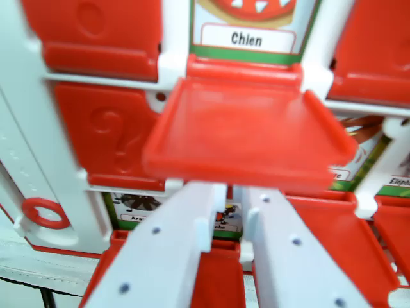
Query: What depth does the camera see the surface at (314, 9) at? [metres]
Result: It's about 0.046 metres away.
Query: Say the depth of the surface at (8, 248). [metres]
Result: 0.119 metres, roughly.
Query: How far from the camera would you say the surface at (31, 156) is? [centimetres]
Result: The camera is 7.3 centimetres from the surface at (31, 156).
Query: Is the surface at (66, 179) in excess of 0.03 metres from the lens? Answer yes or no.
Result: yes
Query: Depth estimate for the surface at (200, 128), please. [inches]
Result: I'd say 1.3 inches.
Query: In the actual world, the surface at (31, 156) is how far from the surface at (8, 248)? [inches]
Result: ~3.4 inches
